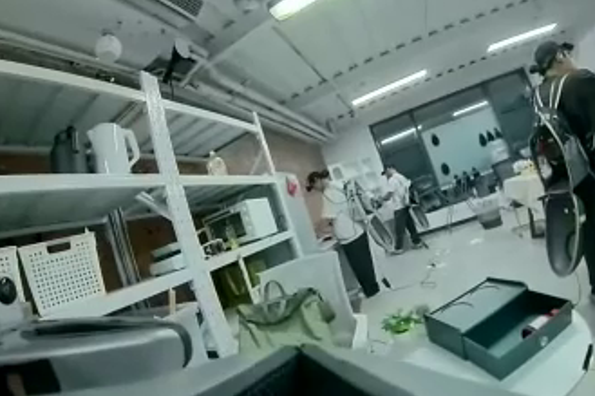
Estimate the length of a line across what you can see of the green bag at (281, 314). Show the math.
Actual span ≈ 46.0 cm
Endpoints: (239, 317), (333, 311)
Span in pixels = √((333 - 239)² + (317 - 311)²) = 94 px
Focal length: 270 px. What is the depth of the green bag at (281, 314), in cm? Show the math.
Depth = focal length · actual span / span in pixels = 270 · 46.0 / 94 = 132.1 cm
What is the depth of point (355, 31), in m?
2.719
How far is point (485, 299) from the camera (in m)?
0.590
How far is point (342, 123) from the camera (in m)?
5.237
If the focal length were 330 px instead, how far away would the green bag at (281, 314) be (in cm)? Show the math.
Depth = focal length · actual span / span in pixels = 330 · 46.0 / 94 = 161.5 cm
